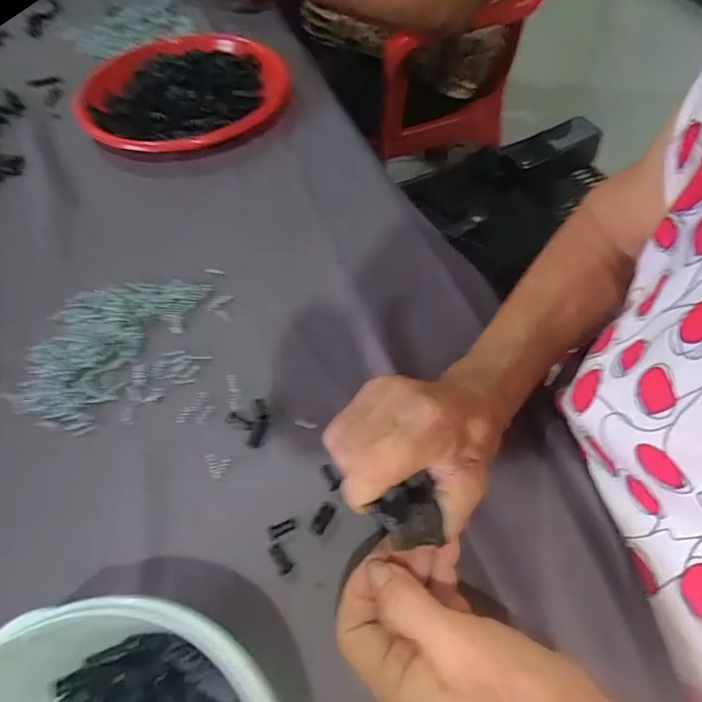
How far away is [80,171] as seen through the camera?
478 millimetres

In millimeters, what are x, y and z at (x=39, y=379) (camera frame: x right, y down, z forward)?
(-225, 20, 346)

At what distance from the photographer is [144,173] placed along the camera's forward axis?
18.65 inches

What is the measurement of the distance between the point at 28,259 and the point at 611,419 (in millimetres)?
562

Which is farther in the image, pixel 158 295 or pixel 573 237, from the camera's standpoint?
pixel 158 295

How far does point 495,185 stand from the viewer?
66.2 centimetres

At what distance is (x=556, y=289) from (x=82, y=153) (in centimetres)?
46.6

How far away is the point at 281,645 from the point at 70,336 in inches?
10.44

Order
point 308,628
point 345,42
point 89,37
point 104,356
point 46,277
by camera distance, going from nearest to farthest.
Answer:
point 308,628, point 104,356, point 46,277, point 89,37, point 345,42

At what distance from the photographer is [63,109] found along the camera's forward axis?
53.6 centimetres

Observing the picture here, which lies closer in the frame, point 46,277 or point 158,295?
point 158,295

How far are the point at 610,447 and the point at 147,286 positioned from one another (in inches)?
13.68

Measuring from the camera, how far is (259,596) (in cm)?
27.0

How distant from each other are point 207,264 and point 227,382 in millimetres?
199

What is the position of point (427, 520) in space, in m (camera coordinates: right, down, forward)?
(0.038, 0.084, 0.239)

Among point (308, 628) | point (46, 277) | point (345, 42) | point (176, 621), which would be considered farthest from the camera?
point (345, 42)

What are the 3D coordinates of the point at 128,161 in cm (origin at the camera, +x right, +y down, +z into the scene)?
(-22.2, -18.9, 47.9)

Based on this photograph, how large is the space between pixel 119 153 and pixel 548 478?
1.586 ft

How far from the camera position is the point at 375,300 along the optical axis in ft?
1.27

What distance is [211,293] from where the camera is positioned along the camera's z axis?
0.39 metres

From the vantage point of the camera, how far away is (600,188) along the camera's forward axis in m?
0.34

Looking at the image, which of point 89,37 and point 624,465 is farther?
point 89,37

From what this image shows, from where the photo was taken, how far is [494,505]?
0.977ft
